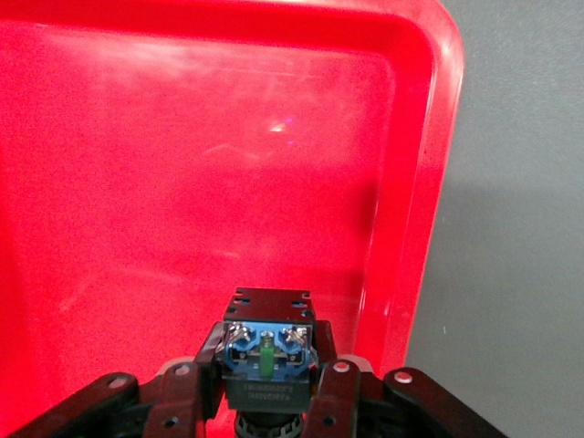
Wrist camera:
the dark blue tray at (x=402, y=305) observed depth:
no dark blue tray visible
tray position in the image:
(x=183, y=182)
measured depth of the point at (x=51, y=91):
7 inches
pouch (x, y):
no pouch in this image
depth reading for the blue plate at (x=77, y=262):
blue plate not visible
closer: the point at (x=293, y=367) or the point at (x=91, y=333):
the point at (x=293, y=367)
